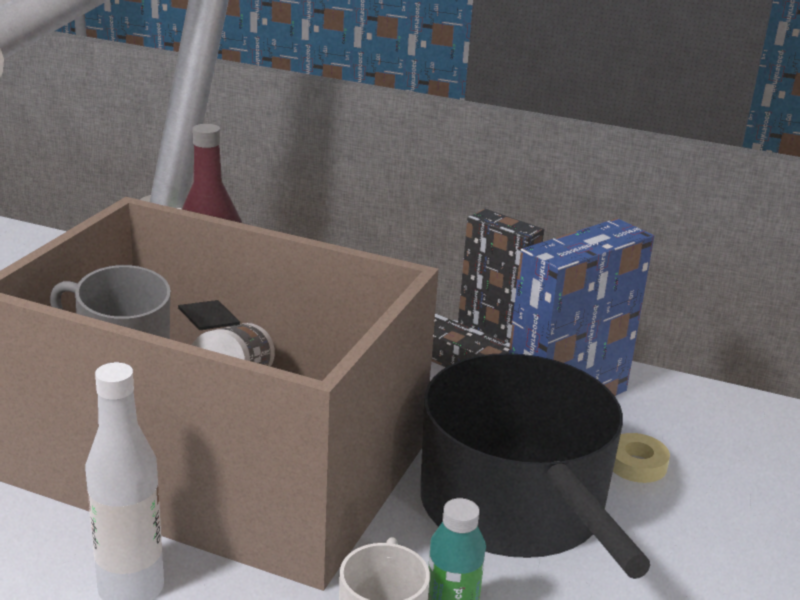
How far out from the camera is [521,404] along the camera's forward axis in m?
1.234

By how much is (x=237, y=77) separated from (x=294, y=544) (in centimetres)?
89.6

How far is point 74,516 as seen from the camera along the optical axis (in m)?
1.108

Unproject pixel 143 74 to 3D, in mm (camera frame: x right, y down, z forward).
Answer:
(-405, -356, 1761)

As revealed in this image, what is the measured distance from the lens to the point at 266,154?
68.63 inches

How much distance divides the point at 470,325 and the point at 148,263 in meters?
0.422

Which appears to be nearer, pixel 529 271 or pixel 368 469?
pixel 368 469

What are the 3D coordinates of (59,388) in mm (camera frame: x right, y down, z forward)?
(-323, 84, 1056)

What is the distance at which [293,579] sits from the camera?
104.4 cm

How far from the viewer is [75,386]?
1.046 meters

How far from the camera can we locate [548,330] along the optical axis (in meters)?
1.217

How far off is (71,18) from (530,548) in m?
0.735

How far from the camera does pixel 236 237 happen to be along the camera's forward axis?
121.2cm

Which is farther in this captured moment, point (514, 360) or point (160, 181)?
point (160, 181)

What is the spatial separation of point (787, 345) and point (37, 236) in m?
1.102

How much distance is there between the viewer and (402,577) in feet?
3.202

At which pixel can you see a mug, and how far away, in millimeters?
(384, 573), 979 millimeters

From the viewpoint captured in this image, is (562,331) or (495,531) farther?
(562,331)
